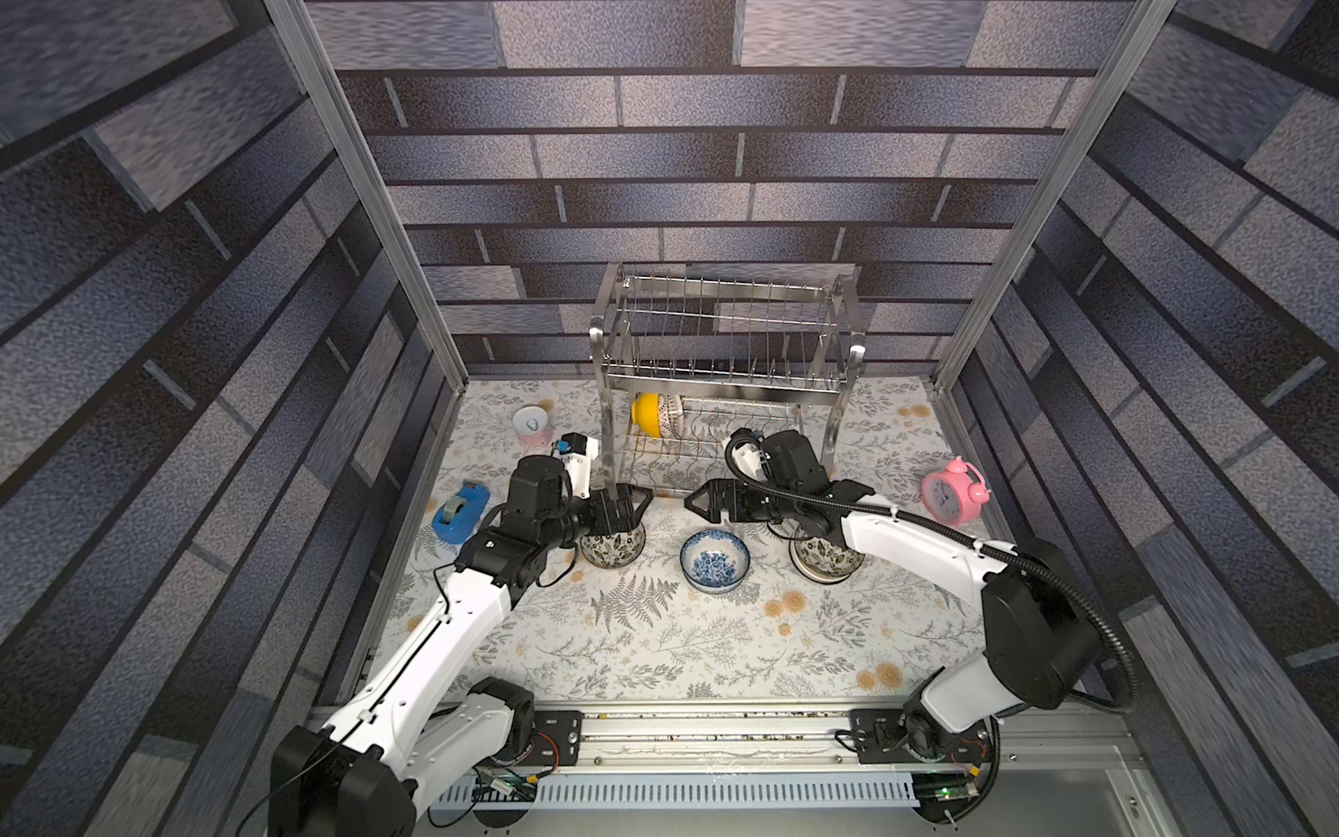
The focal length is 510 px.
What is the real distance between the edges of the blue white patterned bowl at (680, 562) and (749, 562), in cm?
12.0
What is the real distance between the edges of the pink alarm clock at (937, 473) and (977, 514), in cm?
9.8
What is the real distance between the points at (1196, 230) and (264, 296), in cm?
122.5
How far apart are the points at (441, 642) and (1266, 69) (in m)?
1.08
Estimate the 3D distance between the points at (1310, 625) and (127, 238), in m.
1.29
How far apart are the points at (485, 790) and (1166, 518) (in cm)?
103.3
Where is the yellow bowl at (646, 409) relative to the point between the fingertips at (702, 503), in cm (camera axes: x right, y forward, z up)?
-10.6, 17.7, 16.4
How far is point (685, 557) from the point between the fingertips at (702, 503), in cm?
10.8
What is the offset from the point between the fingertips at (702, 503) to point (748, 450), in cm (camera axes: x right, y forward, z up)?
6.9, -5.6, 9.3
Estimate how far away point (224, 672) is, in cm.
62.3
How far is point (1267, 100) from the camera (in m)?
0.57
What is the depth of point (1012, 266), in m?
1.01
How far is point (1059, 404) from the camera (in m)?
0.89
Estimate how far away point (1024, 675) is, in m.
0.46
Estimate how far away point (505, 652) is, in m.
0.84
